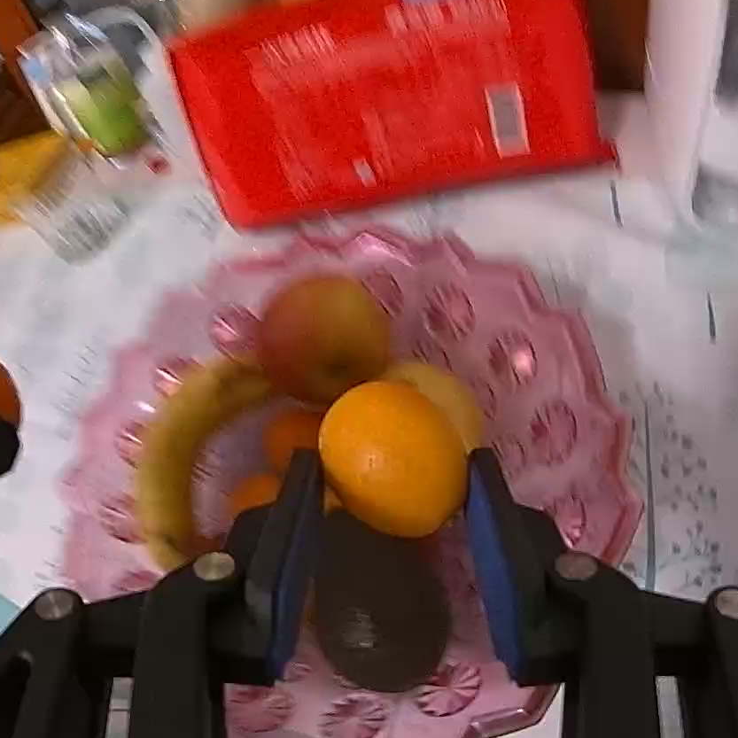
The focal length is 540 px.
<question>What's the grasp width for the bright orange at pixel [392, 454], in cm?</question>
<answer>3.6</answer>
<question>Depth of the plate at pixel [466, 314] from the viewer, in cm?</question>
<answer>27.8</answer>
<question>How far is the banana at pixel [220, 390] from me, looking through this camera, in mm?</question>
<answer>271</answer>
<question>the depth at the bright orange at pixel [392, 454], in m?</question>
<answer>0.111</answer>
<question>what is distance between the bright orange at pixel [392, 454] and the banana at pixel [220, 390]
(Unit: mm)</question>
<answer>184</answer>
